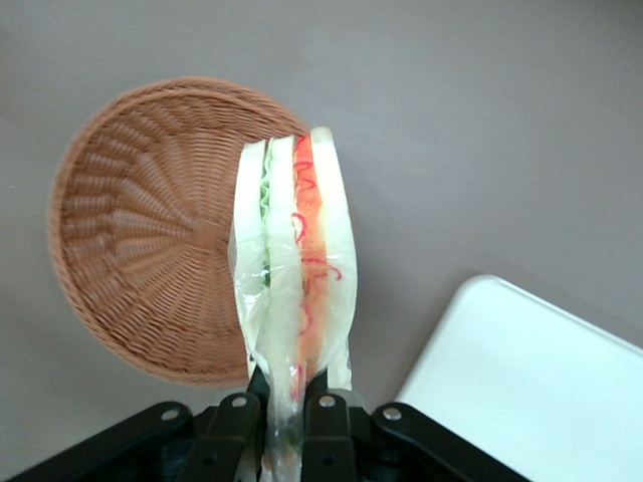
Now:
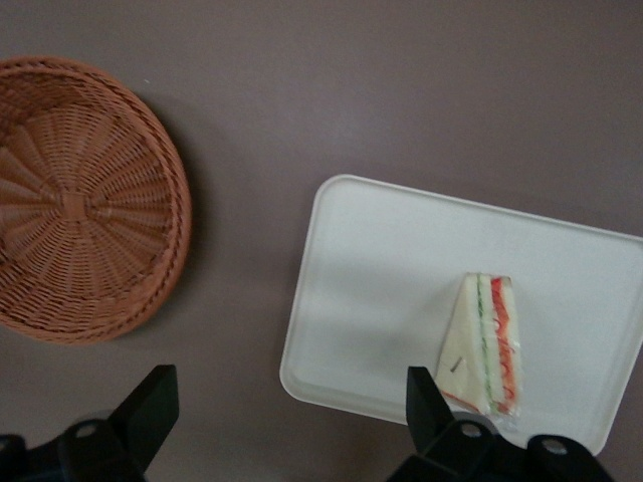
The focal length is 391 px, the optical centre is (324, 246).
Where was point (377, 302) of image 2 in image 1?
[485, 407]
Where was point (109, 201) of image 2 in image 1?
hidden
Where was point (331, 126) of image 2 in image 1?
[495, 226]
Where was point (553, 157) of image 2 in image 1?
out of view
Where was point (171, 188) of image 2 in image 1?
hidden
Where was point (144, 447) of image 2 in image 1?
on the gripper
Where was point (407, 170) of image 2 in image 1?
[556, 289]
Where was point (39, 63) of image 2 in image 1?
[233, 93]
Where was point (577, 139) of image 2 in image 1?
out of view
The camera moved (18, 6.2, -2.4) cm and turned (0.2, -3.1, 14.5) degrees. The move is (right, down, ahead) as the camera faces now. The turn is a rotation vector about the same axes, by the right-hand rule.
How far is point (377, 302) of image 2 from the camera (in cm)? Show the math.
Match in image 1: (485, 407)
Lens distortion: small
With the camera's turn undone = (485, 407) rotated by (-0.2, 3.1, -14.5) degrees = (547, 363)
Parallax in x = 547 - 377 = 170 px
Pixels from centre = 547 - 324 = 223 px
Depth = (focal length · move right - pixels from centre · move ahead) / parallax = (391 · 18 - 223 · (-2.4)) / 170 = (7038 - (-535.2)) / 170 = 7573.2 / 170 = 44.5 cm
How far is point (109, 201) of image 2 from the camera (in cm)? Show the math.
Match in image 1: hidden, so can't triangulate
Depth by eye ≈ 42.8 cm
